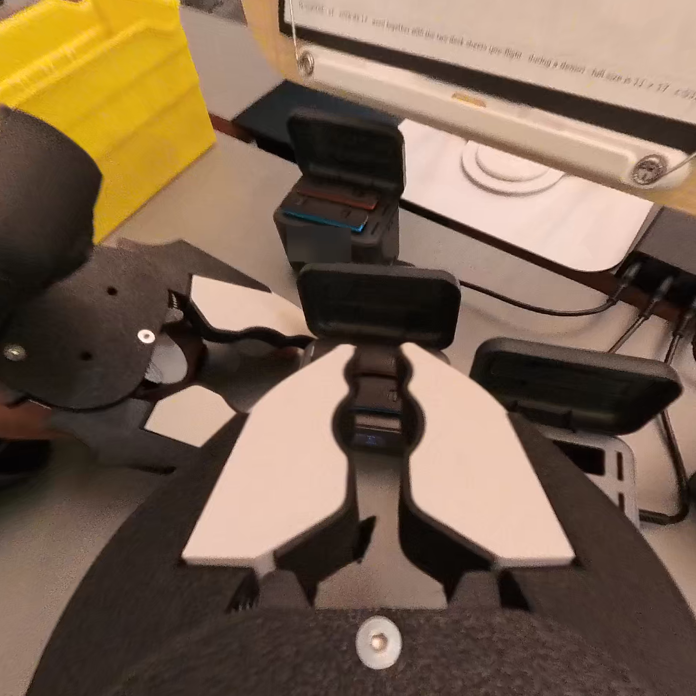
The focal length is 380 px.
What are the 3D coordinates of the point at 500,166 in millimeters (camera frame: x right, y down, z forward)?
(128, -146, 313)

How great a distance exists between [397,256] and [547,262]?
110mm

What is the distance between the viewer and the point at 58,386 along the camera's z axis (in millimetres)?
156

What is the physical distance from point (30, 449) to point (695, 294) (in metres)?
0.407

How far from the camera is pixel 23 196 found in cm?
9.4

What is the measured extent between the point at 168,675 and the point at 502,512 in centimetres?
5.5

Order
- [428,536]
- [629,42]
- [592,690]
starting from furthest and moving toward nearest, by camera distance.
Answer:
[629,42] > [428,536] > [592,690]

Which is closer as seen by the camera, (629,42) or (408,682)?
(408,682)

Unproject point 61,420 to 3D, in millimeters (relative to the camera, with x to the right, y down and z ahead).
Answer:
(-109, 29, 157)

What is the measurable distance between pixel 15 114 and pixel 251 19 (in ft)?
0.759

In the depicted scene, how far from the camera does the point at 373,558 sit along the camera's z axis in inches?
7.44

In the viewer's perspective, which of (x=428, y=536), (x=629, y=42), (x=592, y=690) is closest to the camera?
(x=592, y=690)

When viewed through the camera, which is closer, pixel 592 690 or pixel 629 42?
pixel 592 690

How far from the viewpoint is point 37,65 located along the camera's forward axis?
34.1 cm

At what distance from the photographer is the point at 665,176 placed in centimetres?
15.9

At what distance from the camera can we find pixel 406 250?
0.970 feet

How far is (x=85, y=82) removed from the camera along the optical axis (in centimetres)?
28.4

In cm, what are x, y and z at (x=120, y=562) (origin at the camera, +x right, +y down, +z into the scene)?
(-3.7, 3.5, 6.4)

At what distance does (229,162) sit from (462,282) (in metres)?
0.254

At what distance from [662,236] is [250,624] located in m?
0.309

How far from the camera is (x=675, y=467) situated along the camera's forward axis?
7.40 inches

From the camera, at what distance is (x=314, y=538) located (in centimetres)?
6.5
